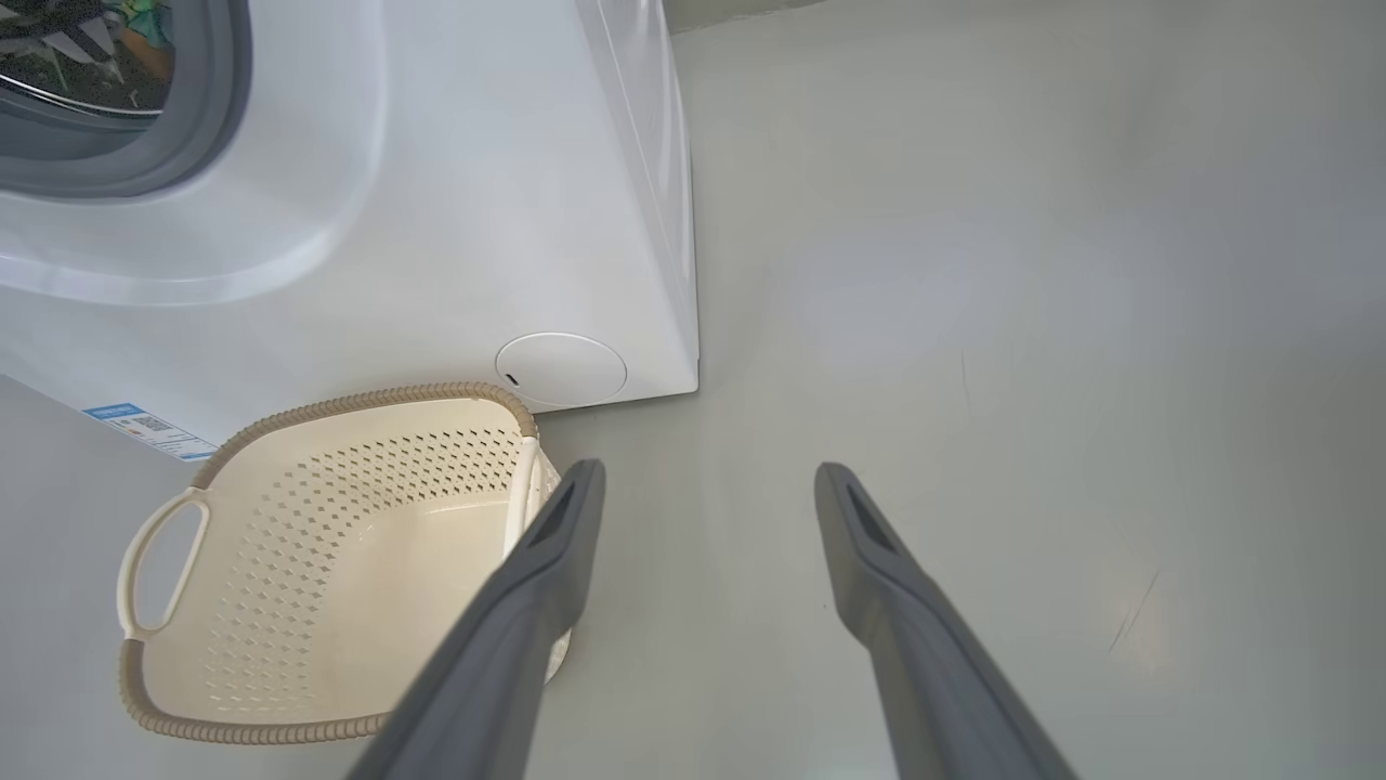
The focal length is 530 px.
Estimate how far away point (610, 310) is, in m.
0.37
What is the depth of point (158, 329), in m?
0.36
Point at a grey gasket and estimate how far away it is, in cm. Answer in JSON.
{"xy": [206, 141], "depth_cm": 26.9}
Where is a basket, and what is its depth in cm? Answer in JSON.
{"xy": [358, 407], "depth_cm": 38.1}
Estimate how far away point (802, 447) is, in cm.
42.3
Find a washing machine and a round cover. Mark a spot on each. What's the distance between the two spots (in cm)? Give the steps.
Washing machine: pixel (488, 216), depth ≈ 29.7 cm
Round cover: pixel (560, 368), depth ≈ 42.1 cm
Difference in the image plane ≈ 8.2 cm
Depth difference = 42.1 − 29.7 = 12.4 cm
Total distance = √(difference in the image plane² + depth difference²) = √(8.2² + 12.4²) = 14.9 cm
